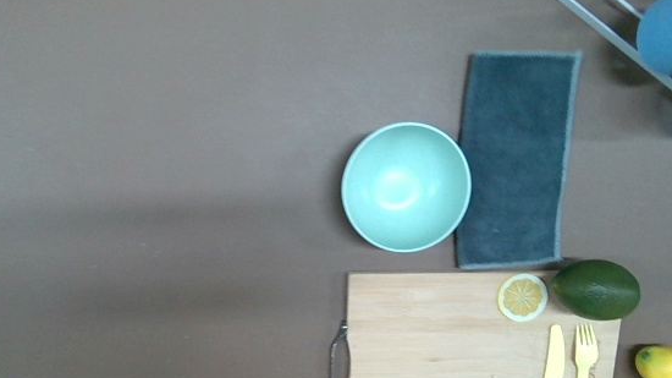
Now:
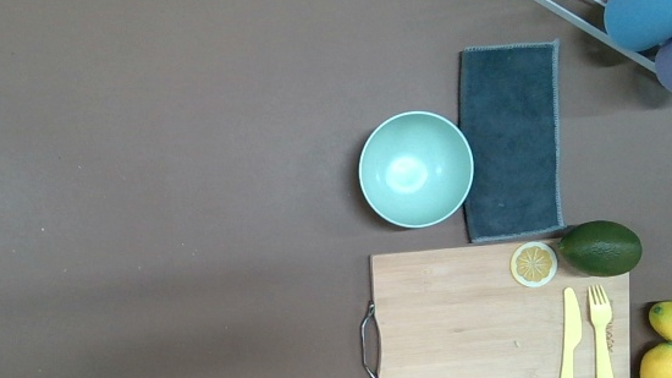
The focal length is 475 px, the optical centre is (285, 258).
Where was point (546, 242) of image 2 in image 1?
[539, 275]
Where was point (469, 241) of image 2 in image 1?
[457, 266]
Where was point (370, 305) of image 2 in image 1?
[343, 326]
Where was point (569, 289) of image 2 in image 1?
[557, 326]
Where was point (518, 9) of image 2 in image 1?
[541, 10]
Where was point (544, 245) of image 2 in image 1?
[536, 278]
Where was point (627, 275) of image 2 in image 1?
[619, 319]
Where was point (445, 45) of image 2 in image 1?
[454, 45]
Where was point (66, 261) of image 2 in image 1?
[13, 252]
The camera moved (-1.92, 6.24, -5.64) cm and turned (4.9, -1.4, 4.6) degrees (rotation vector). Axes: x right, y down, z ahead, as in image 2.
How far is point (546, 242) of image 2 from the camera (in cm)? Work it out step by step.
Same point in image 1: (539, 275)
Lens distortion: small
Corrected for the turn = (539, 275) rotated by (-4.9, 1.4, -4.6) degrees = (558, 295)
Shift in y = 295 - 242 = 53 px
Pixels from centre = 295 - 258 = 37 px
Depth = (focal length · move down - pixels from centre · move ahead) / shift = (475 · 6.24 - 37 · (-5.64)) / 53 = (2964 - (-208.68)) / 53 = 3172.68 / 53 = 59.9 cm
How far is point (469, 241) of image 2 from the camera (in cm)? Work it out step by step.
Same point in image 1: (457, 266)
Lens distortion: small
Corrected for the turn = (457, 266) rotated by (-4.9, 1.4, -4.6) degrees = (473, 292)
Shift in y = 292 - 241 = 51 px
Pixels from centre = 292 - 258 = 34 px
Depth = (focal length · move down - pixels from centre · move ahead) / shift = (475 · 6.24 - 34 · (-5.64)) / 51 = (2964 - (-191.76)) / 51 = 3155.76 / 51 = 61.9 cm
